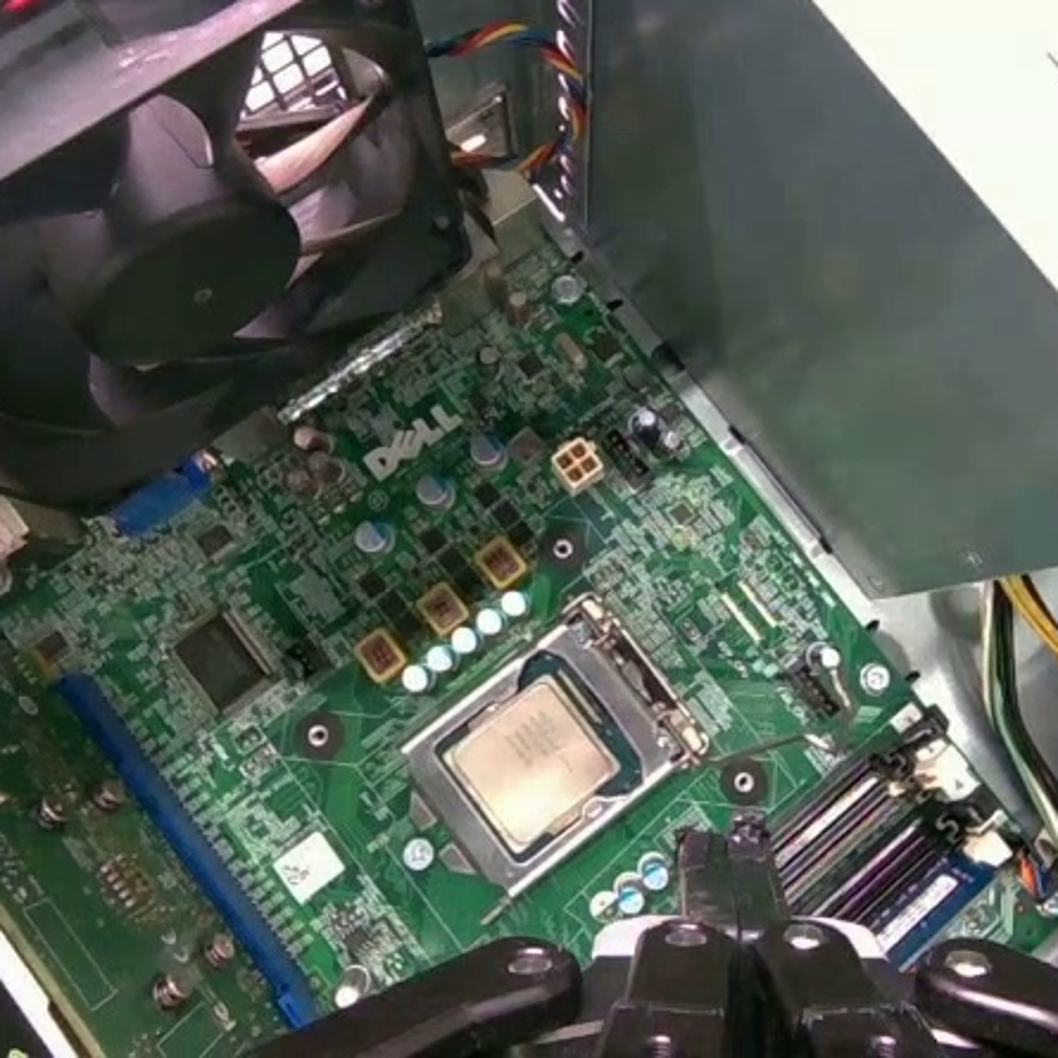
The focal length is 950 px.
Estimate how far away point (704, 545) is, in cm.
24.8
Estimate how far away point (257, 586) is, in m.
0.23
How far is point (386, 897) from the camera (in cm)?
22.6
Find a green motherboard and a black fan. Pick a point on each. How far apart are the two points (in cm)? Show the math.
Green motherboard: pixel (324, 635), depth: about 23.5 cm
Black fan: pixel (143, 250), depth: about 13.3 cm
Difference across the image: about 7.0 cm
Depth difference = 23.5 - 13.3 = 10.2 cm
Straight-line distance = sqrt(difference across the image^2 + depth difference^2) = sqrt(7.0^2 + 10.2^2) = 12.4 cm
